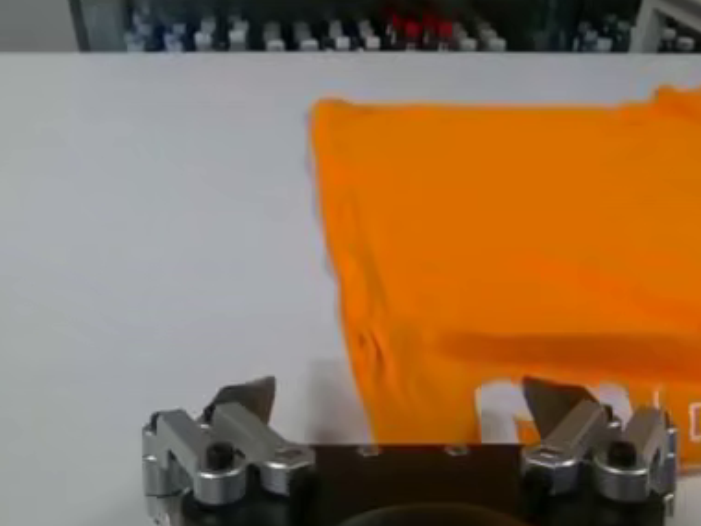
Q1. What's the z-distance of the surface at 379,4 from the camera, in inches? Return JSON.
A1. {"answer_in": 55.5}

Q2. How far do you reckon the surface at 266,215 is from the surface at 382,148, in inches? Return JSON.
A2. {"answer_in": 4.5}

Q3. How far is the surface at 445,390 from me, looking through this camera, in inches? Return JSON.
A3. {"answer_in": 10.5}

